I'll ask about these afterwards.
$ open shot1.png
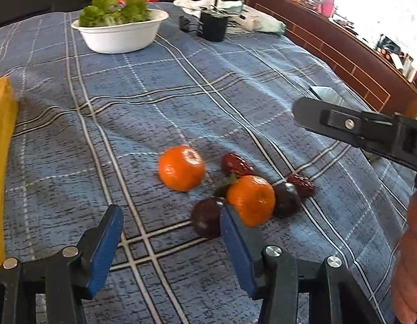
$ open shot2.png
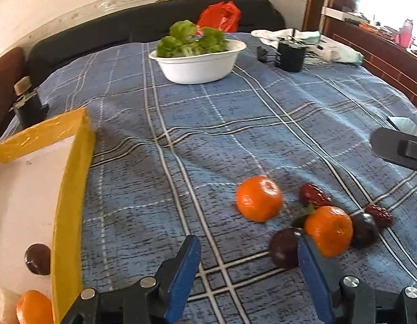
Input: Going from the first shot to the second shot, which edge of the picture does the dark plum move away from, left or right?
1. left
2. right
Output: 1
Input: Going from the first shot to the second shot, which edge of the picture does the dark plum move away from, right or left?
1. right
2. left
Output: 2
